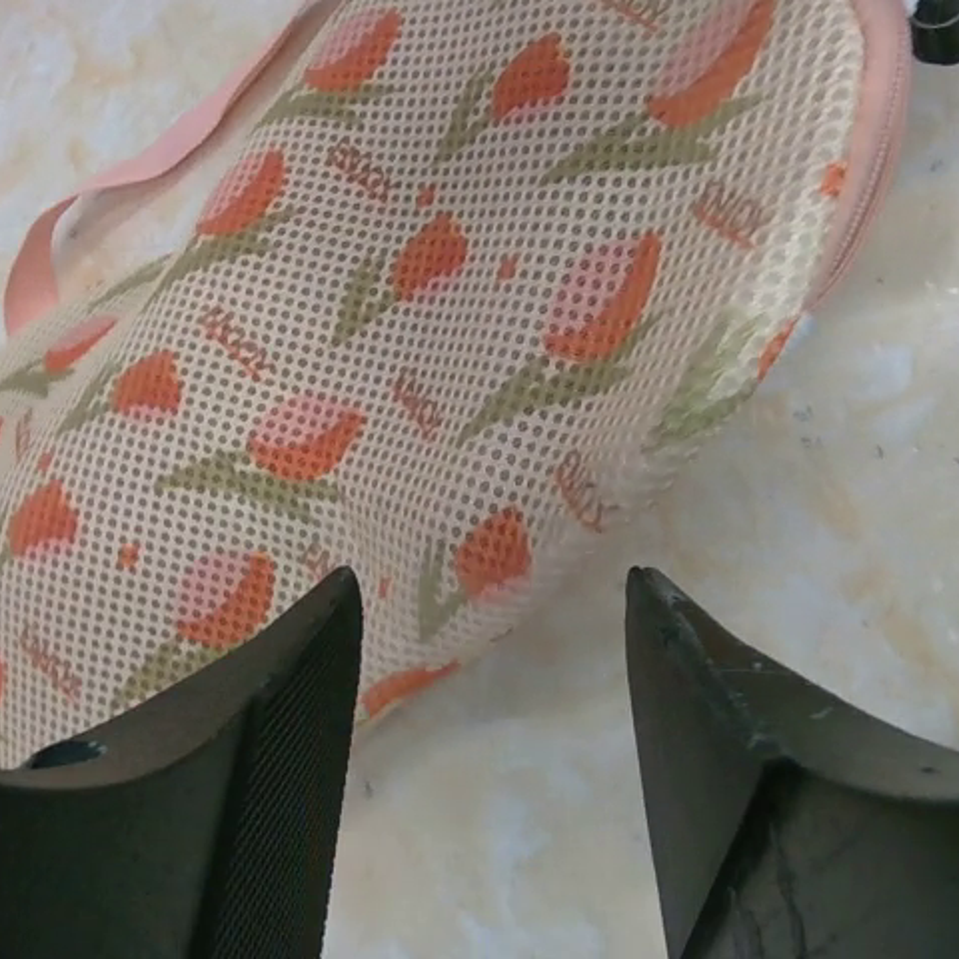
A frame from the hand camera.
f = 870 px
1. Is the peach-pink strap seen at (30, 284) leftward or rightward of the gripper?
left
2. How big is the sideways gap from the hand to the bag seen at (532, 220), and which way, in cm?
right by 0.8 centimeters
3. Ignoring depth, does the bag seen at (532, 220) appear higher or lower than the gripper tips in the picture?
higher
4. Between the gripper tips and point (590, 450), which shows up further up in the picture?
point (590, 450)
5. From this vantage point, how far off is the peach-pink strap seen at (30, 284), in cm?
31.7 centimeters
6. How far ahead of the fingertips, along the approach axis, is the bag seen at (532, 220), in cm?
7.6 centimeters
